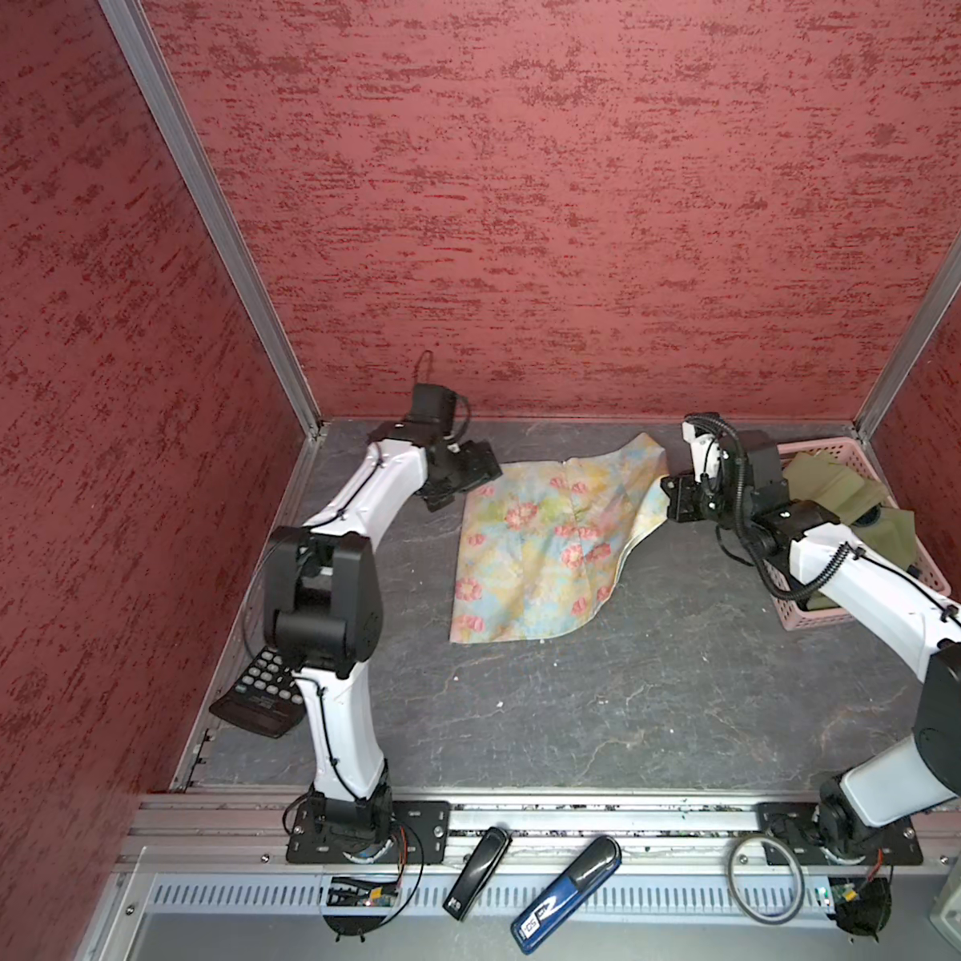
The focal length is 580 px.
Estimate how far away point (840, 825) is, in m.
0.66
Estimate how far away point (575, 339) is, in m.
1.11
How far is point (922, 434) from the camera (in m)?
1.11
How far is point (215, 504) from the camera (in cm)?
93.3
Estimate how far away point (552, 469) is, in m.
1.15
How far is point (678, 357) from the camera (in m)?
1.14
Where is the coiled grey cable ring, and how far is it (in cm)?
(757, 834), 75.9 cm
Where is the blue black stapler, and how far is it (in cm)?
(595, 866), 68.1 cm
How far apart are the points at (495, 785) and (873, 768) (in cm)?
47.2
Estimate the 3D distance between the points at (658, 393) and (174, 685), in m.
0.98
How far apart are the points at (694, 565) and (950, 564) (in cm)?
44.6
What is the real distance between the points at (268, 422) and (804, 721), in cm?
106.3
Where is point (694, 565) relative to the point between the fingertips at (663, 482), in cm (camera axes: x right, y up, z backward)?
7.8, -14.7, -13.6
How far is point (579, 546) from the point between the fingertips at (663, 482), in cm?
22.1
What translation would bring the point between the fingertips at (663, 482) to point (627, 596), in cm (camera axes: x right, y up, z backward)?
-4.4, -19.4, -10.1
